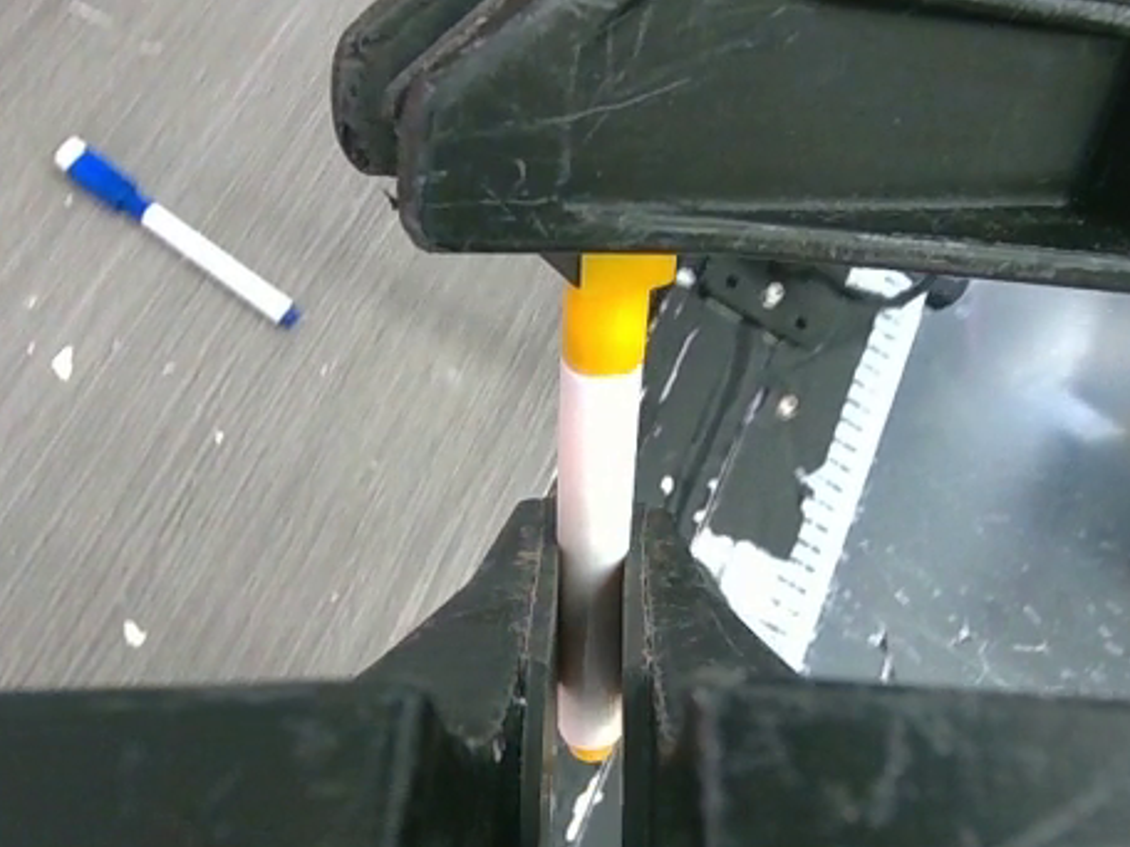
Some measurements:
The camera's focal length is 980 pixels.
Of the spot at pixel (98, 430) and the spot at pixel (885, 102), the spot at pixel (98, 430) is lower.
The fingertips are 0.256m off the work surface.
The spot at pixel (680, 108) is 0.331m above the work surface.
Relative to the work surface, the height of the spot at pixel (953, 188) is 0.325m.
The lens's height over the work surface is 0.397m.
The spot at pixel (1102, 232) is 0.326m above the work surface.
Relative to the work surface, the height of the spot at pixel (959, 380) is 0.000m.
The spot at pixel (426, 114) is 0.332m above the work surface.
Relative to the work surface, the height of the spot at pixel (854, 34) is 0.336m.
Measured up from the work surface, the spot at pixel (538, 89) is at 0.333m.
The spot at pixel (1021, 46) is 0.335m above the work surface.
